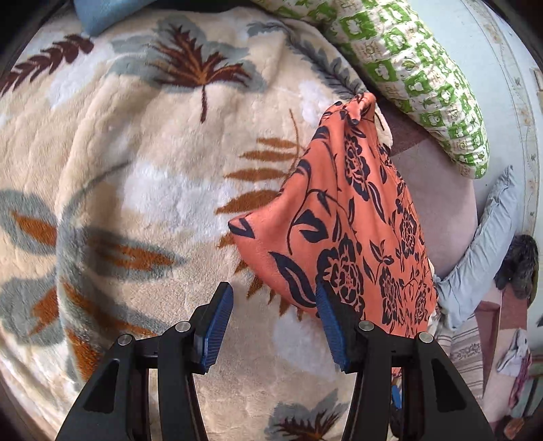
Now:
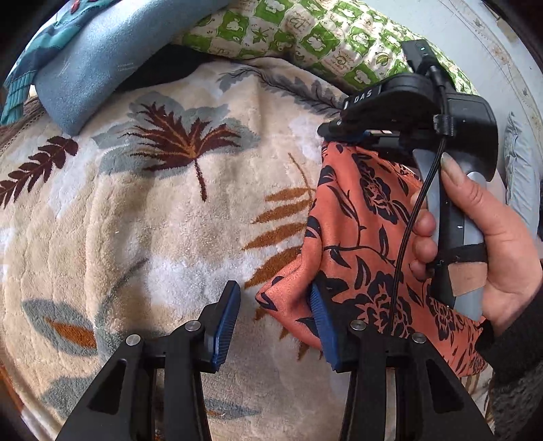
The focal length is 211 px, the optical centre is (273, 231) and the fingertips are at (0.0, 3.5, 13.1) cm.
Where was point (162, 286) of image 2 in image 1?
[137, 190]
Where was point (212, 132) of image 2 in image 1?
[227, 67]
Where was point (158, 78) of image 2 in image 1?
[193, 6]
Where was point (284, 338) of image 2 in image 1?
[237, 270]
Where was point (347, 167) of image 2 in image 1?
[340, 136]
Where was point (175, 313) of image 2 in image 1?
[143, 220]
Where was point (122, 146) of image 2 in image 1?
[139, 54]
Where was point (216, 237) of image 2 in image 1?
[202, 158]
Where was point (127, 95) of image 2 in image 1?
[158, 12]
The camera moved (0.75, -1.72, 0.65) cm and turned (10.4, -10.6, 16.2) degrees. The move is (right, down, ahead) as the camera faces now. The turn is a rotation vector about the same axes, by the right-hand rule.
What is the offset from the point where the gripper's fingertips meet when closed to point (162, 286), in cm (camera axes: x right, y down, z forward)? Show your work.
In image 1: (137, 190)
Lens distortion: too large to triangulate
Depth by eye ≈ 11.5 cm
Right of the camera ≈ -6.9 cm
Down from the camera ≈ 3.4 cm
From the fingertips = (right, down, depth) - fingertips = (-6.9, 3.4, 11.5) - (0.0, 3.5, 13.1) = (-6.9, -0.1, -1.6) cm
Is that point where the fingertips would close? no
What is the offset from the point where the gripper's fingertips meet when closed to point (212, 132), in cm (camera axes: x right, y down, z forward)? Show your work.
In image 1: (227, 67)
Lens distortion: too large to triangulate
Depth by eye ≈ 17.7 cm
Right of the camera ≈ -5.7 cm
Down from the camera ≈ -9.3 cm
From the fingertips = (right, down, depth) - fingertips = (-5.7, -9.3, 17.7) - (0.0, 3.5, 13.1) = (-5.7, -12.8, 4.6) cm
Is that point where the fingertips would close? no
